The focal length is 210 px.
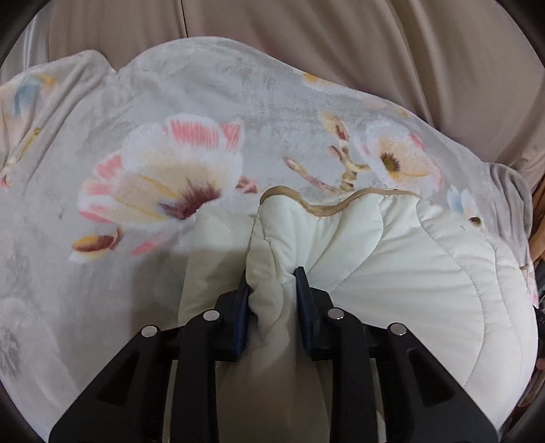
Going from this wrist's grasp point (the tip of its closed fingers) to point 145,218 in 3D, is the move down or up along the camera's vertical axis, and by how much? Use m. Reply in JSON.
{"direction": "up", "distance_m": 0.039}

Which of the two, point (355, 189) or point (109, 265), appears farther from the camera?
point (355, 189)

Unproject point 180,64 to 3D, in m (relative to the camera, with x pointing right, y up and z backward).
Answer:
(-0.151, 0.262, -0.249)

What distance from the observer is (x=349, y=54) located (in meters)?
0.29

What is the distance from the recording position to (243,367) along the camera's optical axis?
75 millimetres

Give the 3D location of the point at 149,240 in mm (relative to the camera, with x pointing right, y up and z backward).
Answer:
(-96, -14, -145)

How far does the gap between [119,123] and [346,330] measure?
0.32 metres

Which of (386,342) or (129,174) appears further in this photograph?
(129,174)

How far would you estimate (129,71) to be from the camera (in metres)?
0.24

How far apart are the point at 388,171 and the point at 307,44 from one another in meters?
0.29

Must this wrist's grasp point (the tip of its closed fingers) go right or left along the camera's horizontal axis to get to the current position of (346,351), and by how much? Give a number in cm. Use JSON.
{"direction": "right", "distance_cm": 2.5}

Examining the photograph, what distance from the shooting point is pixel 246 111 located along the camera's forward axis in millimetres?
249

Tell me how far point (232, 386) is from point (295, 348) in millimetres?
34

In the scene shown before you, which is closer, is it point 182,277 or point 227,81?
point 182,277

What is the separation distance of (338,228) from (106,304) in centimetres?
18.2

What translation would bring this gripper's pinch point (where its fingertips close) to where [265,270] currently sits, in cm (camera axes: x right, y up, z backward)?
(-0.3, 1.1, 2.5)

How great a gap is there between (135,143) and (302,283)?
23.2cm

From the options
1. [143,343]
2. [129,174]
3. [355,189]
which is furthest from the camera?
[355,189]

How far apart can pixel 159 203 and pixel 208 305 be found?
10.5cm

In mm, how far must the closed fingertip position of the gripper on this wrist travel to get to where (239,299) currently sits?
42

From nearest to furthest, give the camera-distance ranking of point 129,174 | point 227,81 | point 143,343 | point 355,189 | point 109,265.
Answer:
point 143,343 < point 109,265 < point 129,174 < point 355,189 < point 227,81

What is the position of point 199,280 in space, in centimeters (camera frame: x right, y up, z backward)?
(-4.6, -3.7, -12.5)

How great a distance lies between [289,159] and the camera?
227 millimetres

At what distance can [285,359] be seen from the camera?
7.8cm

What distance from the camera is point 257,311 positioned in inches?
3.64

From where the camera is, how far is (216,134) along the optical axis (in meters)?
0.22

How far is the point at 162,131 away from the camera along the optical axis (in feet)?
0.68
